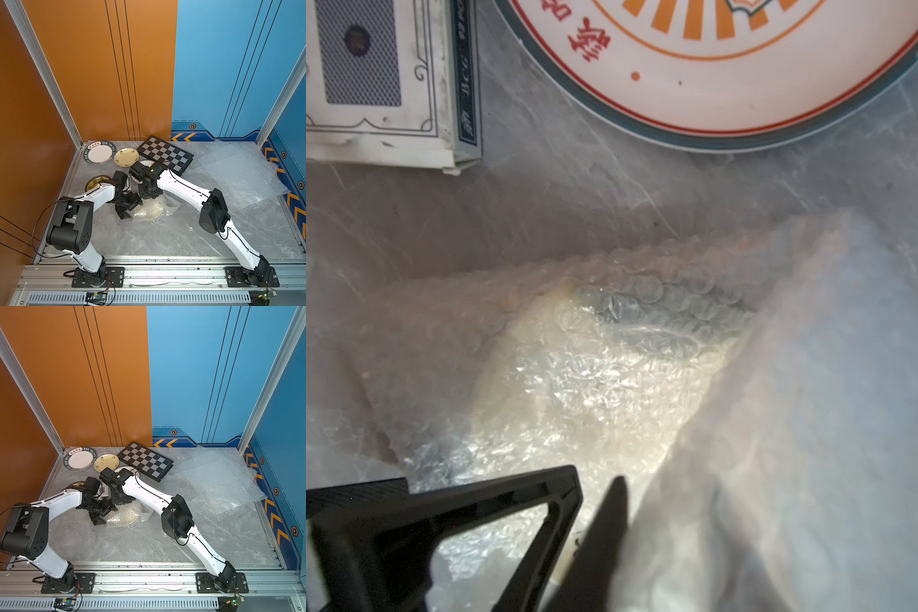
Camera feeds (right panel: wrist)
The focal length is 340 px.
### Depth check: which is nearer the camera, the surface at (x=693, y=276) or the surface at (x=462, y=551)?
the surface at (x=693, y=276)

### In this picture, how far from the camera is the surface at (x=371, y=281)? Report lengths in centimeters.
18.2 cm

### Which lies at a shorter distance from the camera: the surface at (x=536, y=587) or the surface at (x=612, y=217)?
the surface at (x=536, y=587)

### How far away from the viewer does the surface at (x=598, y=165) sit? Report lengths in centimeters.
14.7 cm

### What is the depth value of the surface at (x=871, y=232)? Report lengths in centimeters.
12.6 cm

